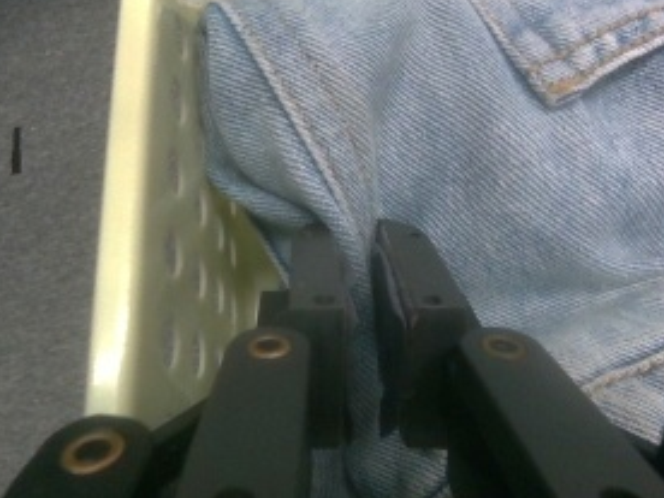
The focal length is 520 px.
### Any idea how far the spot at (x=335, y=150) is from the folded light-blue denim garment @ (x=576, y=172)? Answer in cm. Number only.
4.0

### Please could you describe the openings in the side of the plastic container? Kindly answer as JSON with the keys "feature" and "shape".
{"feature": "rows of holes", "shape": "rounded or oval"}

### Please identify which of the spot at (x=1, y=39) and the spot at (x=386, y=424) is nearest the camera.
spot at (x=386, y=424)

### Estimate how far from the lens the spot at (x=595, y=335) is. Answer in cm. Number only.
8.6

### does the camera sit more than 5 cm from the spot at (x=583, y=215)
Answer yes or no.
yes

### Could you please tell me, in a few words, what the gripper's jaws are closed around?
A fold of light-blue denim.

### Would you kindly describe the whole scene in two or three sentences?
A dark gripper with brass-coloured pivots is pinching a fold of light-blue denim. The fabric lies in or against a pale yellow plastic basket with holes in its side. A grey surface is visible to the left of the basket, with a small black mark on it.

